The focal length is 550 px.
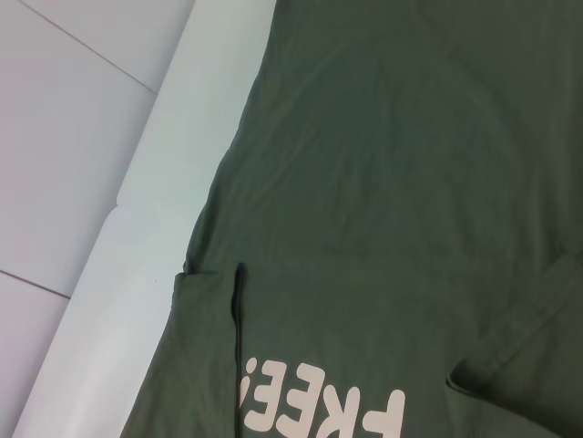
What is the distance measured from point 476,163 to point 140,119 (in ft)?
2.332

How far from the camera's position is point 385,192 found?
1.438 feet

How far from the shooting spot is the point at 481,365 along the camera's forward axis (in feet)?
1.041

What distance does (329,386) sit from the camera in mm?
391

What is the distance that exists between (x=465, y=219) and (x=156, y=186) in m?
0.529

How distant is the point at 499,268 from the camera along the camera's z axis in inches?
13.24

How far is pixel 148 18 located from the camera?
98.5 centimetres

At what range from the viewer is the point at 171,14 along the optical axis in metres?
1.017

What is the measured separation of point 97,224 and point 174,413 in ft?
1.560

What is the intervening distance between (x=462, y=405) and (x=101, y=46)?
83.9 cm

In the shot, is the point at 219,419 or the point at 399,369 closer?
the point at 399,369

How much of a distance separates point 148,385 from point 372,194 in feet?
0.944

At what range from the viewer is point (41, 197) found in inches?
33.20

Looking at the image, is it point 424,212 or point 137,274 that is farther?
point 137,274

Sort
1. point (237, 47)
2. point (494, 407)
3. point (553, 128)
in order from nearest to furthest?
1. point (494, 407)
2. point (553, 128)
3. point (237, 47)

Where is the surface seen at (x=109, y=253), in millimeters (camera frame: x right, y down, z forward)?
(-273, 47, 809)

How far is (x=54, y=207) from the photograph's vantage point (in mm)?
854

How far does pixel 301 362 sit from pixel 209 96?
498 millimetres

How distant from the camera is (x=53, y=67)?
872 mm

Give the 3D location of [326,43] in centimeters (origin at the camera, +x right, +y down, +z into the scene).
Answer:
(3.3, -19.8, 61.7)

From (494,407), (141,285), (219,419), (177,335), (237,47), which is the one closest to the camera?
(494,407)

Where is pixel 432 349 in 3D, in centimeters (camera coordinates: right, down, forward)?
(8.4, 8.0, 34.6)

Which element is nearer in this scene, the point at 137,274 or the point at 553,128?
the point at 553,128
